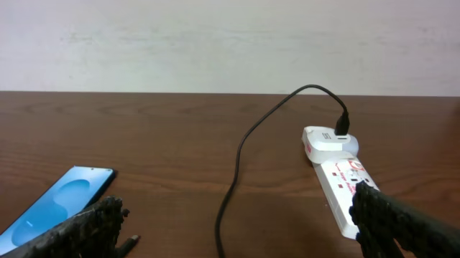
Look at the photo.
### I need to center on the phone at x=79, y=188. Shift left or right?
left

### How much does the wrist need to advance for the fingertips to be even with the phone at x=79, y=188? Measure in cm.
18.2

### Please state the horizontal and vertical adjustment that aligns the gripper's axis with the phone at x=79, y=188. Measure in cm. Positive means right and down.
(-20.6, 13.8)

